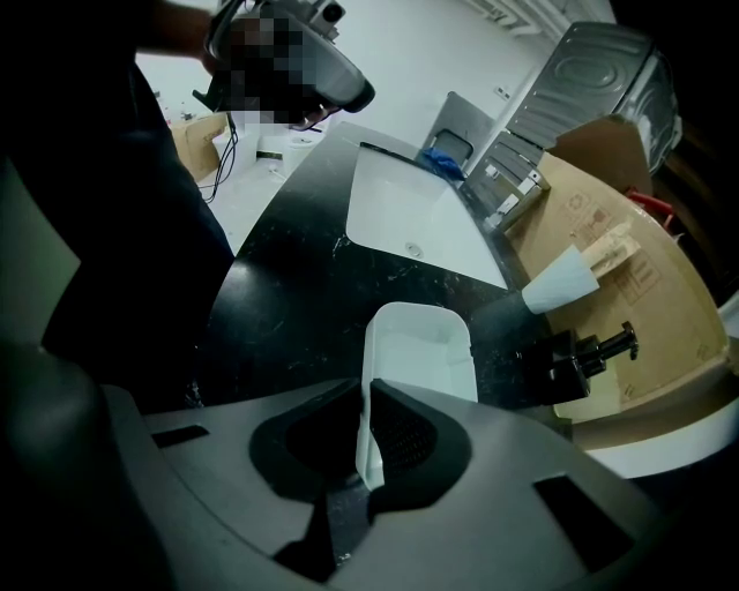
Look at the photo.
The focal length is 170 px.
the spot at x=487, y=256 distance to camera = 285 mm.
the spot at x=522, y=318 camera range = 217 mm.
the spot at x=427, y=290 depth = 173 mm.
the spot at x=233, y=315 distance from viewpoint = 102 mm.
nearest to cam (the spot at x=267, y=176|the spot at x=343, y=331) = The spot at x=343, y=331.
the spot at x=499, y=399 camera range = 134 mm.
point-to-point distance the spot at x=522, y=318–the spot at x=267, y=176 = 2392 mm.
